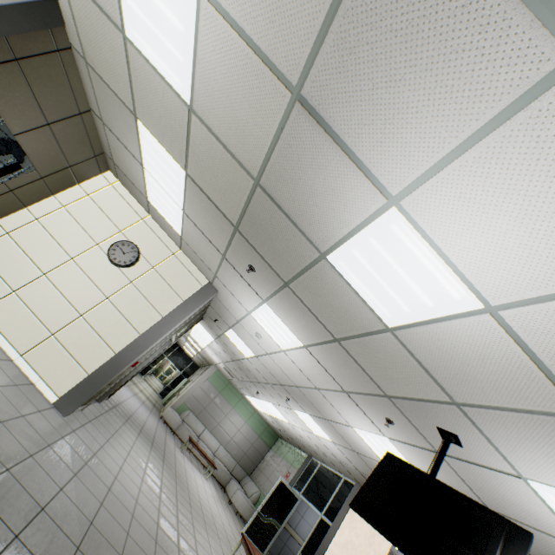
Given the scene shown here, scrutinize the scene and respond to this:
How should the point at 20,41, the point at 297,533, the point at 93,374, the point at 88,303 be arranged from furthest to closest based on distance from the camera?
1. the point at 297,533
2. the point at 88,303
3. the point at 93,374
4. the point at 20,41

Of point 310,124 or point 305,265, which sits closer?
point 310,124

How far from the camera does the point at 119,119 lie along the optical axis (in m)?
4.10

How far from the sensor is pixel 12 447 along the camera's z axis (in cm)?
292

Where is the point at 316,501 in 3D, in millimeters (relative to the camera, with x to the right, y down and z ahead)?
(1250, 7264, 8992)

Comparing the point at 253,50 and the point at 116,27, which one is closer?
the point at 253,50

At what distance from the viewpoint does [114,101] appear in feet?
12.6

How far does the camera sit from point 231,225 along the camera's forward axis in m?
3.72

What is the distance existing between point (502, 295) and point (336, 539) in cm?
874

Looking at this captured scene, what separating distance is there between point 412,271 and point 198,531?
6.91 meters

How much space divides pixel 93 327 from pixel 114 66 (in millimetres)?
4070

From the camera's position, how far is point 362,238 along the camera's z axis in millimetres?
2299

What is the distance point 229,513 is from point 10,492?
31.3 ft

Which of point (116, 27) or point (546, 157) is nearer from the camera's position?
point (546, 157)

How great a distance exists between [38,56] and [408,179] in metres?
4.84

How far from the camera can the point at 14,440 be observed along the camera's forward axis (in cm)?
304

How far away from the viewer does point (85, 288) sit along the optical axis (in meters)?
5.17

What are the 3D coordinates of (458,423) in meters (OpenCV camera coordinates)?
(1.94, 1.57, 2.98)

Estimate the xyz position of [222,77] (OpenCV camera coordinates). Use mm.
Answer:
(-451, -1638, 2273)

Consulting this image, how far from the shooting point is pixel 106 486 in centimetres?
396

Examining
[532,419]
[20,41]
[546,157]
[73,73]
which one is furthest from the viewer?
[73,73]

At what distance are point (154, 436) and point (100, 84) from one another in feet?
30.9

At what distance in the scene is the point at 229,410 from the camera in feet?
45.8
